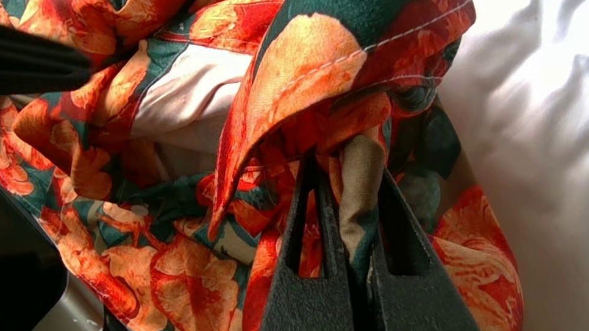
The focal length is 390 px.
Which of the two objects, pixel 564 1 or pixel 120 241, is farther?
pixel 120 241

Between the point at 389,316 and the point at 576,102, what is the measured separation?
21.0 cm

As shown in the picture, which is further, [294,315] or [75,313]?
[75,313]

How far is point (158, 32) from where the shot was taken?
0.26 metres

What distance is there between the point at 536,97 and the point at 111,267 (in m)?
0.34

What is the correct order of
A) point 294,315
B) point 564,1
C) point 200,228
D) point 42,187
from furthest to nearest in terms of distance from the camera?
1. point 42,187
2. point 200,228
3. point 564,1
4. point 294,315

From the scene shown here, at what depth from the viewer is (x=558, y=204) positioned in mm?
220

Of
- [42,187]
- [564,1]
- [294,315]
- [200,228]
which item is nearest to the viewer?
[294,315]

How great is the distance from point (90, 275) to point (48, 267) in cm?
5.5

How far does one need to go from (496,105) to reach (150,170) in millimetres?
232

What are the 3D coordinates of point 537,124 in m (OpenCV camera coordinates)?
(0.142, -0.024, 0.222)

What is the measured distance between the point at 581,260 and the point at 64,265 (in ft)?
1.34

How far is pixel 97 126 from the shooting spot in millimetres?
249

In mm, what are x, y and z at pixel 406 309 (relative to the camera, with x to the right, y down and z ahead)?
(22, 28, 75)

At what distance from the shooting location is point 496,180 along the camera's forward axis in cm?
23.2

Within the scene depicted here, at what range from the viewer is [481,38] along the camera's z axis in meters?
0.23

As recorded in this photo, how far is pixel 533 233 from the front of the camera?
226 mm

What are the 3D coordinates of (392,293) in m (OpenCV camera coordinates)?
(0.020, 0.026, 0.078)

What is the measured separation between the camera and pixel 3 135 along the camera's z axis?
0.37m

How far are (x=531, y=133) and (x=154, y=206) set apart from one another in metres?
0.26

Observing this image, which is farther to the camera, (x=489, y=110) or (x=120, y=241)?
(x=120, y=241)

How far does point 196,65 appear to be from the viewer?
0.745 feet

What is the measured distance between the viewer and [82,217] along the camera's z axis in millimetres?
331
